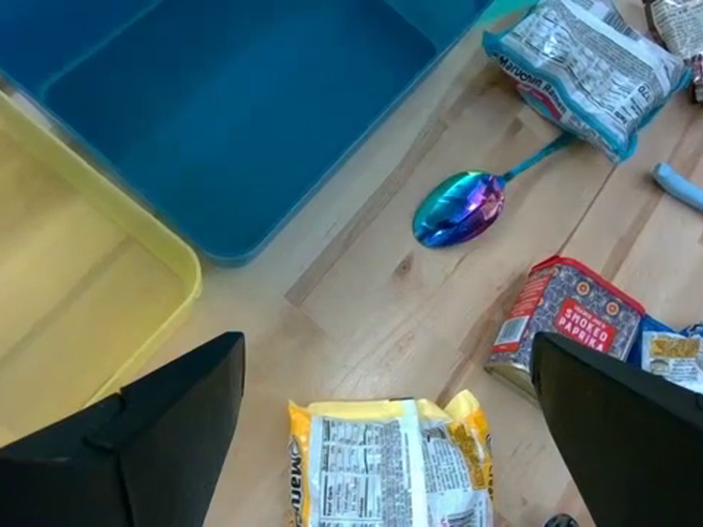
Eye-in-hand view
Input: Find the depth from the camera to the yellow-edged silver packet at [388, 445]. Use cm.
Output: Around 25.3 centimetres
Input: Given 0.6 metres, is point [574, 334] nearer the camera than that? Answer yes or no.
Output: Yes
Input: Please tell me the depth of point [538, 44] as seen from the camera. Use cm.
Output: Around 33.6 centimetres
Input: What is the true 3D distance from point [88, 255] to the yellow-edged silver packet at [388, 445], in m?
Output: Around 0.202 metres
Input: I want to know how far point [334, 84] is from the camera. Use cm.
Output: Around 33.7 centimetres
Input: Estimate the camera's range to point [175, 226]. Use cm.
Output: Around 27.8 centimetres
